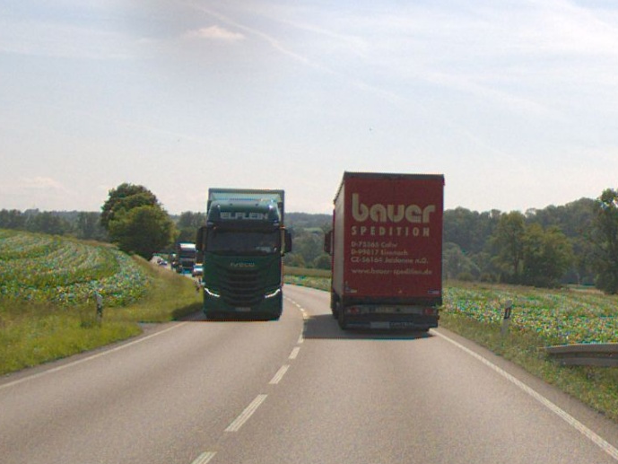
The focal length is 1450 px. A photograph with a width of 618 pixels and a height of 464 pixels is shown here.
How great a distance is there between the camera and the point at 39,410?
1652 centimetres

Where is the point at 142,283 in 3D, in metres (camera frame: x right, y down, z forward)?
(-8.34, 2.47, 74.54)

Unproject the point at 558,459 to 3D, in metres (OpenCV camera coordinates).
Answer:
(2.06, 1.79, 11.82)

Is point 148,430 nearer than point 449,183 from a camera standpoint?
Yes

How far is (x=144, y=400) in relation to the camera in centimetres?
1751

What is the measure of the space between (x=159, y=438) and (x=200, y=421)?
4.96 feet

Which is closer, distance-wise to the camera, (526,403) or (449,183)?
(526,403)

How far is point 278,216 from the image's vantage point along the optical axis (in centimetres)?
4789

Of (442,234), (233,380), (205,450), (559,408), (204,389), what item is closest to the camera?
(205,450)

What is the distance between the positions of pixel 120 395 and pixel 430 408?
170 inches

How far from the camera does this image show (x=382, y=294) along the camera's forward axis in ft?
118

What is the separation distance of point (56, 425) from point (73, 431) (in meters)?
0.54

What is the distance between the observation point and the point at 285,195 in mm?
50568

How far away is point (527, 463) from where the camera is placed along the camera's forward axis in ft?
37.5

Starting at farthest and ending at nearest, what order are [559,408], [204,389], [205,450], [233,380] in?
[233,380] > [204,389] > [559,408] > [205,450]

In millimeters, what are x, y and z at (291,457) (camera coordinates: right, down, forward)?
(-143, 1788, 12092)

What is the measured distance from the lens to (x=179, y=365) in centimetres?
2397

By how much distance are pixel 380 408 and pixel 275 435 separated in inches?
113

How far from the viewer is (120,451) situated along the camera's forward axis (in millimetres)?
12745

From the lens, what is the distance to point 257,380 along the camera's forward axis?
21.1 m

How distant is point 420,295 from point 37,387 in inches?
693

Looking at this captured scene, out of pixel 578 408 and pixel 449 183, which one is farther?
pixel 449 183

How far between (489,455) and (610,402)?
453 cm
